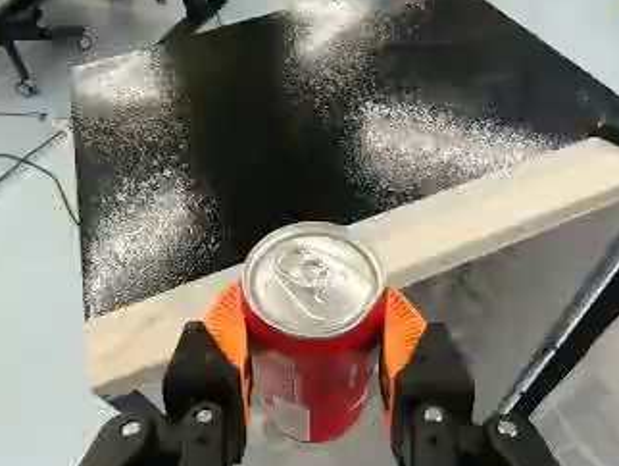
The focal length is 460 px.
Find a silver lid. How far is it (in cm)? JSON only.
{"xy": [312, 278], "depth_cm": 17.3}
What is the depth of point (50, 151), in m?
1.687
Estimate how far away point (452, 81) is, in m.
0.436
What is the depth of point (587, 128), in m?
0.381
